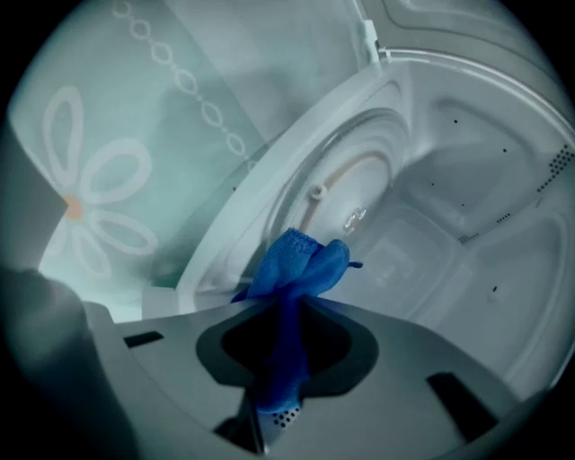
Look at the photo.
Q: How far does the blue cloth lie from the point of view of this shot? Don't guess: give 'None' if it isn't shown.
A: Around 0.106 m.
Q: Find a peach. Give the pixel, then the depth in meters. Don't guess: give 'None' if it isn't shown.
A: None
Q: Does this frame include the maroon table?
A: Nope
